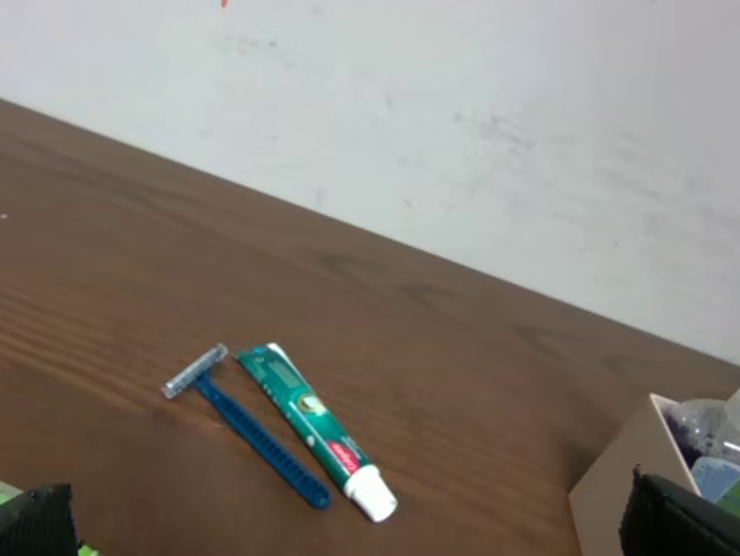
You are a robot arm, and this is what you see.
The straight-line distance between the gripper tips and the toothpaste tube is 23.9 cm.
